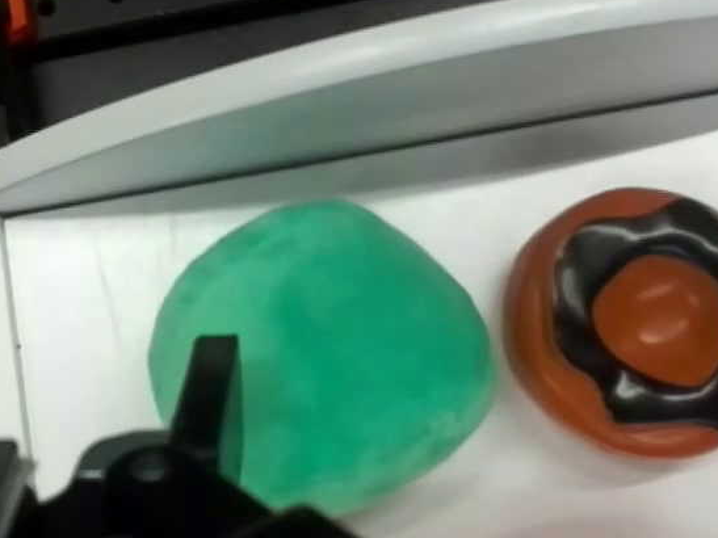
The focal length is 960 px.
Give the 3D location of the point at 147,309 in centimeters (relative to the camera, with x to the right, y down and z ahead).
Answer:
(-5.1, 1.0, 22.9)

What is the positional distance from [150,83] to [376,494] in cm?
21.7

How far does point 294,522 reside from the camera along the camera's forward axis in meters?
0.097

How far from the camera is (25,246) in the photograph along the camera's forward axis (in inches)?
9.10

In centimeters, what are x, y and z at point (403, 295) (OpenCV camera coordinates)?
(0.8, 0.5, 17.7)

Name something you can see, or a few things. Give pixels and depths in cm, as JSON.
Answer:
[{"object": "donut", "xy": [659, 319], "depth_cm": 20.5}, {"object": "ball", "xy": [347, 356], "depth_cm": 16.9}]

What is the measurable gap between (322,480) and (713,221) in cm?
10.3

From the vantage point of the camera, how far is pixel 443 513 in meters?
0.223

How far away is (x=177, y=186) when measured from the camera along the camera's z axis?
23.9 cm

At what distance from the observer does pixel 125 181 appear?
226 millimetres

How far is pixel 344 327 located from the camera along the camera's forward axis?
171mm

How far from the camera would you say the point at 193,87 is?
193 millimetres

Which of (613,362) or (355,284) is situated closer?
(355,284)

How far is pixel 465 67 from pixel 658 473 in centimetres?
10.5

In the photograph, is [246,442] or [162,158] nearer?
[246,442]

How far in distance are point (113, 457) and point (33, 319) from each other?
0.403 feet

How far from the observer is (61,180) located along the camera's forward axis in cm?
21.8

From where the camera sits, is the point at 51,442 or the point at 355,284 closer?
the point at 355,284
